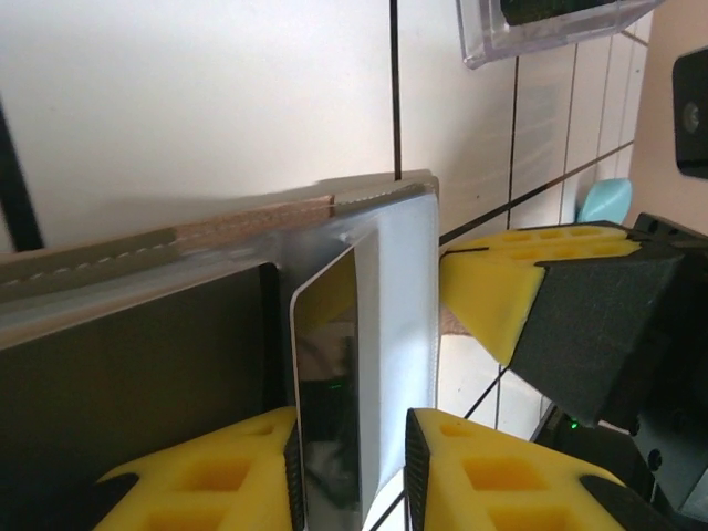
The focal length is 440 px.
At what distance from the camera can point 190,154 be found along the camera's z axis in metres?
0.083

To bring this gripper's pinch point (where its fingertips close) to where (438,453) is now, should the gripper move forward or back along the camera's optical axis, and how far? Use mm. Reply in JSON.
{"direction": "back", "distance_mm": 24}

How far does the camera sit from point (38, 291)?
66mm

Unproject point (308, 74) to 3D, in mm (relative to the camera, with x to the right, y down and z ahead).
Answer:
(-10, -45, 102)

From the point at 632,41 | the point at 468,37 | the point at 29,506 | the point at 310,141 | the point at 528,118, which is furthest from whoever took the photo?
the point at 632,41

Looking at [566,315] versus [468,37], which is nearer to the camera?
[566,315]

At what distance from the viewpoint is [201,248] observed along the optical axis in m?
0.086

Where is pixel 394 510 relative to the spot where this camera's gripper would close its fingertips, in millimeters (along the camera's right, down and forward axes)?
(16, 63, 81)

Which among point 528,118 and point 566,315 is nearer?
point 566,315

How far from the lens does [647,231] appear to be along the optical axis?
167 mm

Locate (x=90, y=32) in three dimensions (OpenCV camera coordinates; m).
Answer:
(-0.040, -0.036, 0.066)

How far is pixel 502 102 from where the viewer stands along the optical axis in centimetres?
19.2

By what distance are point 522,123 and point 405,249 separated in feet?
0.419

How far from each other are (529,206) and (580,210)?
11.3 cm

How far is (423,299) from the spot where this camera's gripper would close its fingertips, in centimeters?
5.8

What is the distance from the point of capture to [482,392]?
23.6cm

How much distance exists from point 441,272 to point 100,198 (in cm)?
11.6

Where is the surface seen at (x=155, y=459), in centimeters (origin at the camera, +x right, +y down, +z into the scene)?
(-3.1, 3.0, 6.8)

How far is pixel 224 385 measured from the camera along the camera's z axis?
0.272ft

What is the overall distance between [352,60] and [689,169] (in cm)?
13.5

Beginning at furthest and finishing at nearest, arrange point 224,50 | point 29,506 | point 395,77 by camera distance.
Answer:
point 395,77, point 224,50, point 29,506

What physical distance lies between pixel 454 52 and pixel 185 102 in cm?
10.8

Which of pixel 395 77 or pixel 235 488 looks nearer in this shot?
pixel 235 488

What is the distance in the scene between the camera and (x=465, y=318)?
5.97 inches

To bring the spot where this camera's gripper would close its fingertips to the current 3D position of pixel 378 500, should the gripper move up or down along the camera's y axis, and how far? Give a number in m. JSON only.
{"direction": "down", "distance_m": 0.053}

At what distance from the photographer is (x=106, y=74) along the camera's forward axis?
0.069 m

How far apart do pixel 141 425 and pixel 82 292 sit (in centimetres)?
2.3
